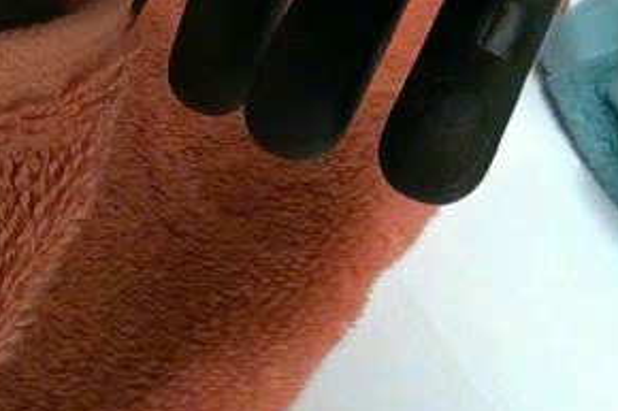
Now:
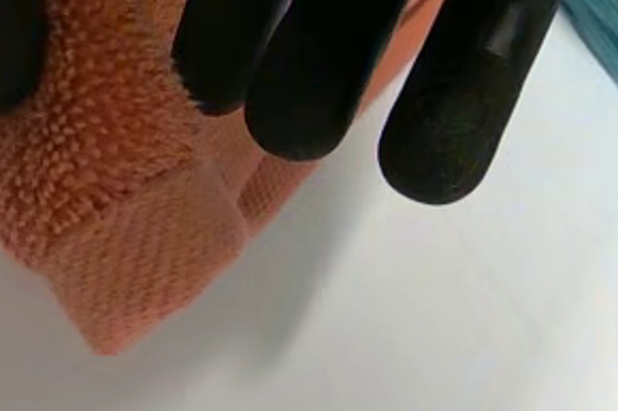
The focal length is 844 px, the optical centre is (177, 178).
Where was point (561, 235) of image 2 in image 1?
out of view
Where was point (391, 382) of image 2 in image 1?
out of view
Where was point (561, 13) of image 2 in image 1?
out of view
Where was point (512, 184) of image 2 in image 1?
out of view
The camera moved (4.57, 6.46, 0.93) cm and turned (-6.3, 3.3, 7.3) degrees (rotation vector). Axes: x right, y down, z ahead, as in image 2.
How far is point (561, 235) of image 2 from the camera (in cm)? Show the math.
Match in image 1: out of view, so can't triangulate
Depth ≈ 22.2 cm
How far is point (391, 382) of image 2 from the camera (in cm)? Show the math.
Match in image 1: out of view, so can't triangulate
Depth ≈ 17.6 cm
